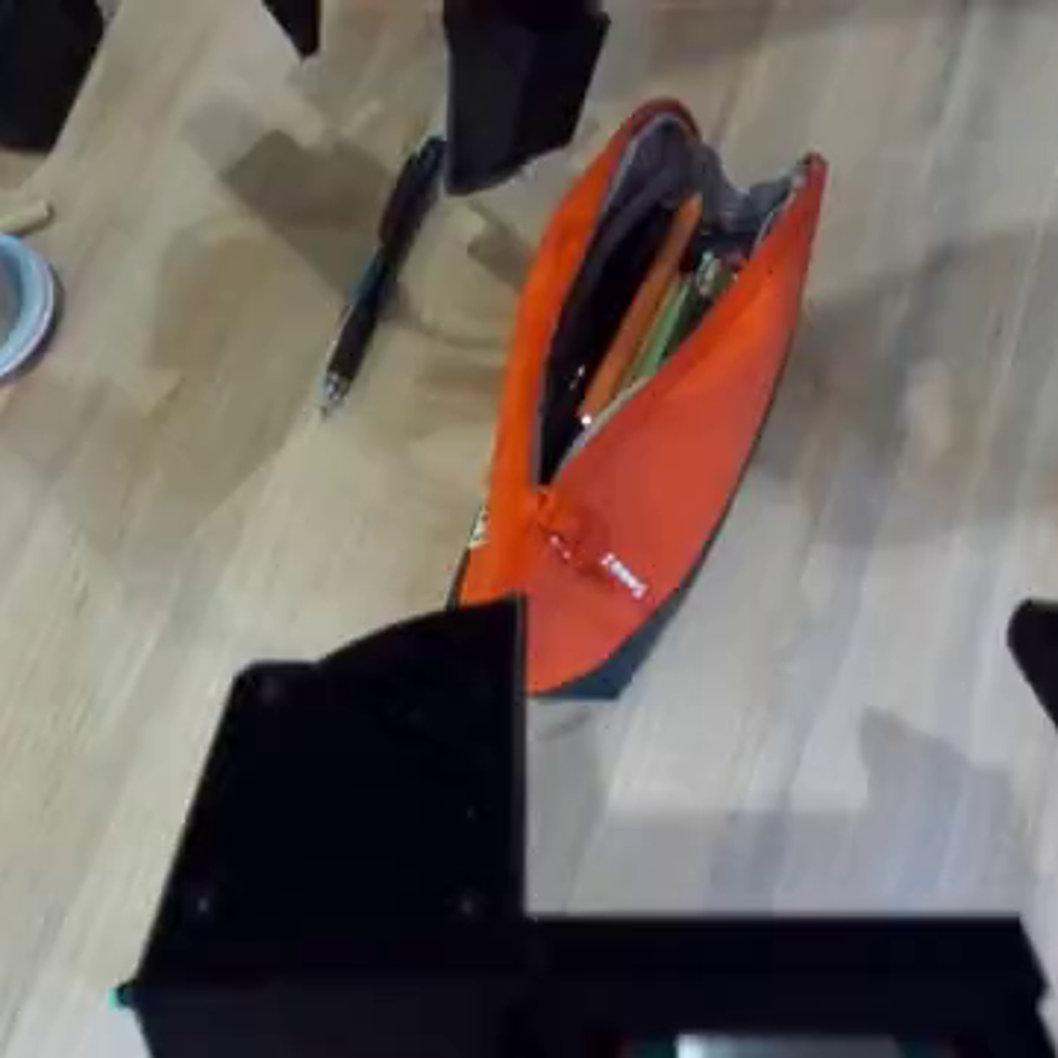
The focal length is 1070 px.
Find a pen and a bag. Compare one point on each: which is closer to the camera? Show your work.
Pen: pixel (409, 201), depth ≈ 49.4 cm
Bag: pixel (618, 471), depth ≈ 35.5 cm
Depths: 35.5 < 49.4
Answer: bag
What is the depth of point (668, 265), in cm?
43.3
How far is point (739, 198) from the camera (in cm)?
43.6
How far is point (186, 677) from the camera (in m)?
0.440
